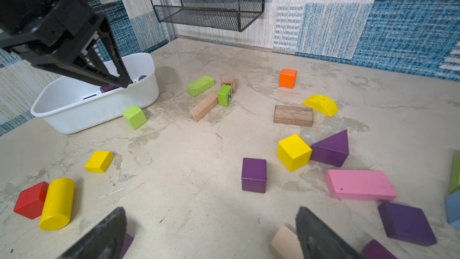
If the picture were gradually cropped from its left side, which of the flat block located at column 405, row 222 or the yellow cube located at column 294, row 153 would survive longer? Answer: the flat block
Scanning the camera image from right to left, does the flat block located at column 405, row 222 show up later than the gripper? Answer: no
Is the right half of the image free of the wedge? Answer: no
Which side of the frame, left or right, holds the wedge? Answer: right
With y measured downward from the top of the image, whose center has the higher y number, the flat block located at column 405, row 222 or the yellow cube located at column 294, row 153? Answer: the flat block
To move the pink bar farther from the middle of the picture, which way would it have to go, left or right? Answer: right
